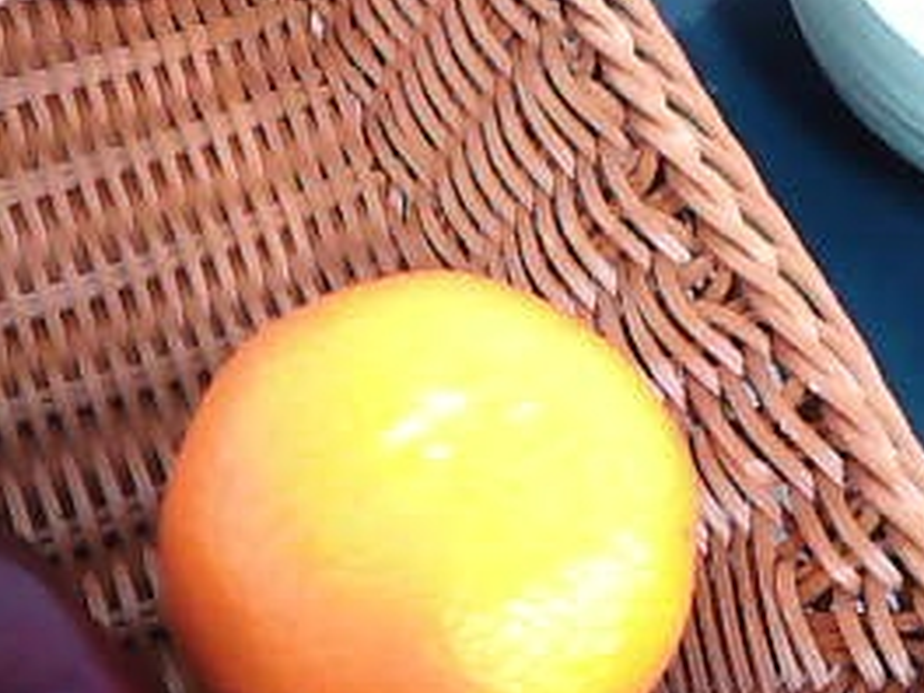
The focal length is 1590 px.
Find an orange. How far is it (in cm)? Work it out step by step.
Position in the image: (425, 533)
Endpoints: (183, 442), (682, 628)
Apparent span = √((682 - 183)² + (628 - 442)²) = 533 px
True span ≈ 7.3 cm
Depth = focal length · true span / apparent span = 1590 · 7.3 / 533 = 21.8 cm
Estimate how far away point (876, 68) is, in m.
0.273
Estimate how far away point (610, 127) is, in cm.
25.2
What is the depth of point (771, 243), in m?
0.235
